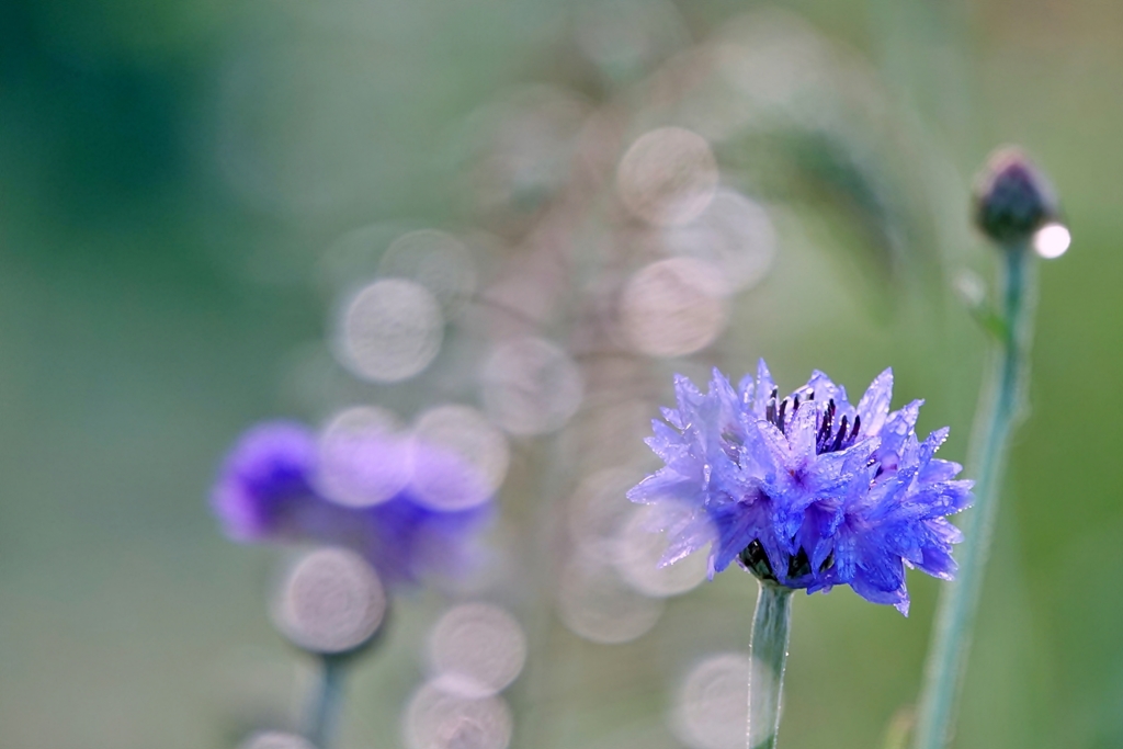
<question>Is the flower bud at <1012, 197> small enough across to fit a 2.3cm opening?</question>
<answer>Yes</answer>
<question>Estimate the distance that separates the flower bud at <1012, 197> and the blue cornflower flower at <806, 485>.</question>
<answer>8.1cm</answer>
<question>Estimate the camera's range to the flower center at <821, 422>.</question>
<answer>21.2cm</answer>
